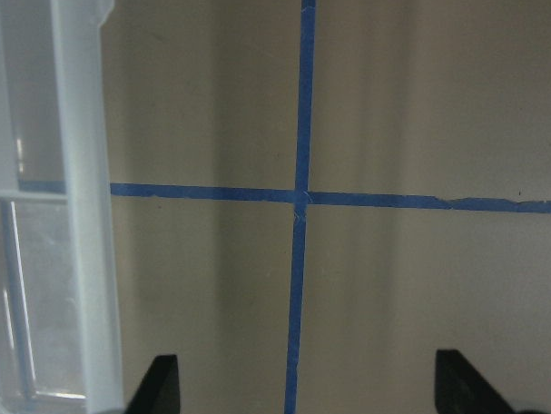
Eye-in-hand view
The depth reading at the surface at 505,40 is 12 inches.
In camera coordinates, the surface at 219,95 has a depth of 12 inches.
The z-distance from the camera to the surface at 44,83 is 13 inches.
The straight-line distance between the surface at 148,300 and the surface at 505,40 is 13 inches.
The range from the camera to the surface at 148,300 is 14 inches.
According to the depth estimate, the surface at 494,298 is 13 inches from the camera.
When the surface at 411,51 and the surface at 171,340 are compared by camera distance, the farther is the surface at 171,340.
